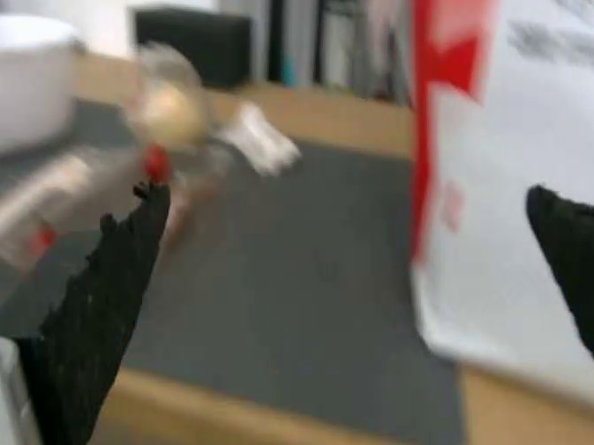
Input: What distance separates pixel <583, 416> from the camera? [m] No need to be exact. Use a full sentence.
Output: Seen from the camera, pixel <583, 416> lies at a depth of 0.27 meters.
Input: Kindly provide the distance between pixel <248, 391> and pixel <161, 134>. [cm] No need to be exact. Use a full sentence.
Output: Measured point to point, pixel <248, 391> and pixel <161, 134> are 32 centimeters apart.
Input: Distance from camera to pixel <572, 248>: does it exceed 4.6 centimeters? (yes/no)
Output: yes
